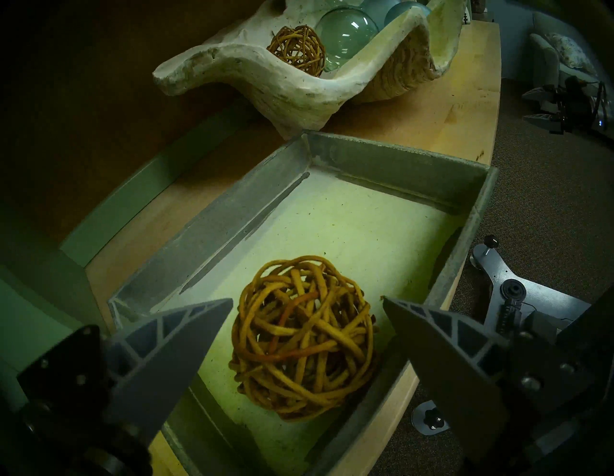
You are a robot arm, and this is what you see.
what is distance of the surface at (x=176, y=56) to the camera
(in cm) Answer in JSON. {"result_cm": 24.4}
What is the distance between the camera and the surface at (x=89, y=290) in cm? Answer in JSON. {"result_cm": 26.6}
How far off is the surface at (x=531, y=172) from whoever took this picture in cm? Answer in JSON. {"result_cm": 115.3}
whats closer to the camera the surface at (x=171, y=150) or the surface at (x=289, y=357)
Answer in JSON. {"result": "surface at (x=289, y=357)"}
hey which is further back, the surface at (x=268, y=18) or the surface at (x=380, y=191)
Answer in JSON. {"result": "surface at (x=268, y=18)"}
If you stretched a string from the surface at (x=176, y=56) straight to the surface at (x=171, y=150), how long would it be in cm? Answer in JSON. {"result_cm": 17.2}
